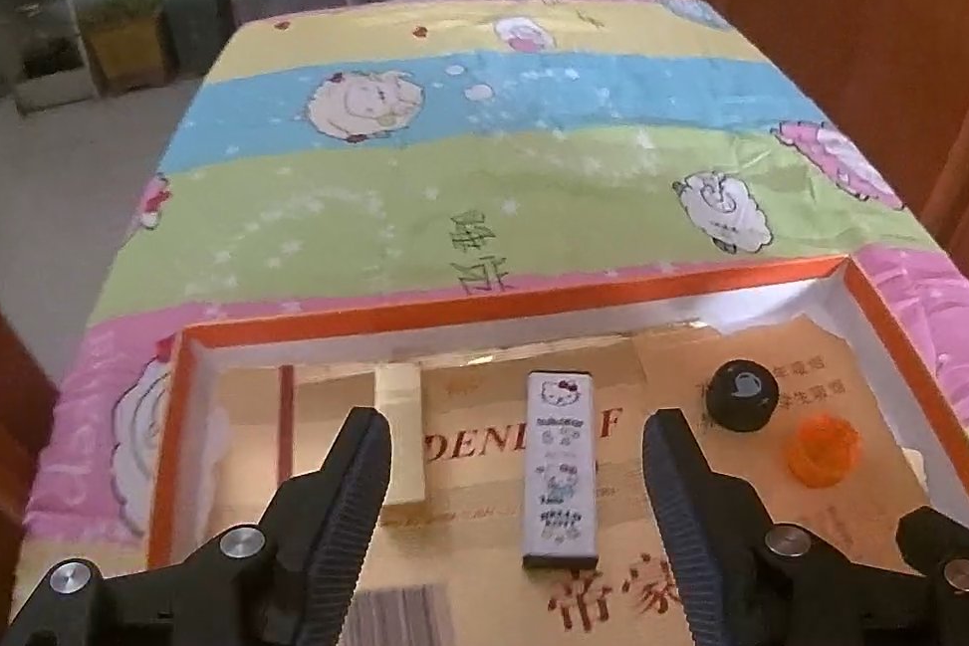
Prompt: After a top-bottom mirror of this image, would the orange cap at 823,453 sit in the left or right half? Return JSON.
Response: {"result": "right"}

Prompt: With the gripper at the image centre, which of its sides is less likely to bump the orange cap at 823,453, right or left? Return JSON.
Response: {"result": "left"}

